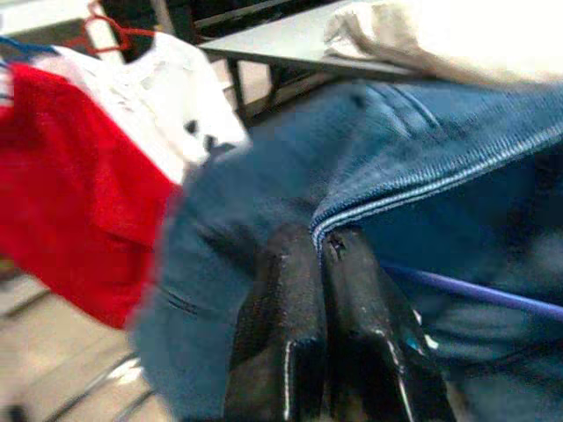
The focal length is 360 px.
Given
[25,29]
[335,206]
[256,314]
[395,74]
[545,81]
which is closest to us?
[256,314]

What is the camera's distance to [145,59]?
592 millimetres

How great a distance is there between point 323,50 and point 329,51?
3.7 cm

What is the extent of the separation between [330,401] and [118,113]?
22.61 inches

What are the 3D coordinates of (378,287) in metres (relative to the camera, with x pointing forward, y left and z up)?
(0.068, -0.018, -0.014)

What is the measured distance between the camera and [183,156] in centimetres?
61.8

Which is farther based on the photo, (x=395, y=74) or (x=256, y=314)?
(x=395, y=74)

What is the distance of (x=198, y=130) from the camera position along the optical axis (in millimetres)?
657

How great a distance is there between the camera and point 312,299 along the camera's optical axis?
63 mm

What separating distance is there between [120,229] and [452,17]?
0.584 metres

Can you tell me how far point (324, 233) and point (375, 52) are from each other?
570mm

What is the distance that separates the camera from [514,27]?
415 mm

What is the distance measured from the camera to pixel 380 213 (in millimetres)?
87

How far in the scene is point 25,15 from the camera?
86.0 cm

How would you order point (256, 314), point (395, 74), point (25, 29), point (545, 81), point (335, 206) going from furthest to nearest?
point (25, 29) → point (395, 74) → point (545, 81) → point (335, 206) → point (256, 314)

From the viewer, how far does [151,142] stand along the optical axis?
0.583 m

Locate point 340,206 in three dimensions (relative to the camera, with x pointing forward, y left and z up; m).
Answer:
(0.088, -0.014, 0.001)

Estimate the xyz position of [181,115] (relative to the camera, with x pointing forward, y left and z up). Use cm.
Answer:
(63.9, 18.0, 17.1)

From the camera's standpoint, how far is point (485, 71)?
0.434 metres

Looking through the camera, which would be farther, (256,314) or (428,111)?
(428,111)

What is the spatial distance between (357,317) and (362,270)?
0.039 feet

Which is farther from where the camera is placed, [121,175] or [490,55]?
[121,175]
